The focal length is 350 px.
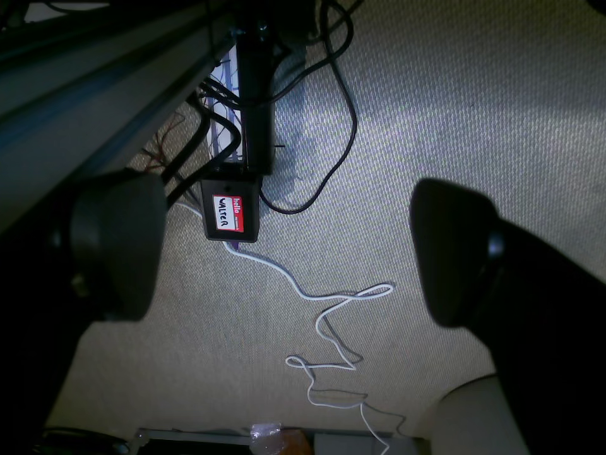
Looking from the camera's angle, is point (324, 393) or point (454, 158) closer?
point (454, 158)

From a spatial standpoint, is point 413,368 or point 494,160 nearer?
point 494,160

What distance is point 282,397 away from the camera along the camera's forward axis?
1.098m

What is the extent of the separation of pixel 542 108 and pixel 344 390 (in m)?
0.887

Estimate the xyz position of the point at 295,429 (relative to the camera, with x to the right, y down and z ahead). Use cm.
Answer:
(-3.0, 71.9, 123.1)

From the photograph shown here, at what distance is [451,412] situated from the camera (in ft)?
3.267

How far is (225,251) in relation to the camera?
74.1 centimetres

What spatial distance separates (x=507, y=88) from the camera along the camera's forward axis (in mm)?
538

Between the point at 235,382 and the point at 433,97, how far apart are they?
3.075ft

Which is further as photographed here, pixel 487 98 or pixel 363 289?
pixel 363 289

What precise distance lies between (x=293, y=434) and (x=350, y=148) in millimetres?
1079

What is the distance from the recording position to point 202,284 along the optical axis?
80.3 cm

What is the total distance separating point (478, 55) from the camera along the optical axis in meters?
0.511

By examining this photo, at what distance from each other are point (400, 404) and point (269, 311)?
575mm

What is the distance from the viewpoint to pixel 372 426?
3.942 ft

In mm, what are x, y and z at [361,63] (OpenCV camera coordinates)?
(86, -243, 519)

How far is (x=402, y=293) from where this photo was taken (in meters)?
0.810
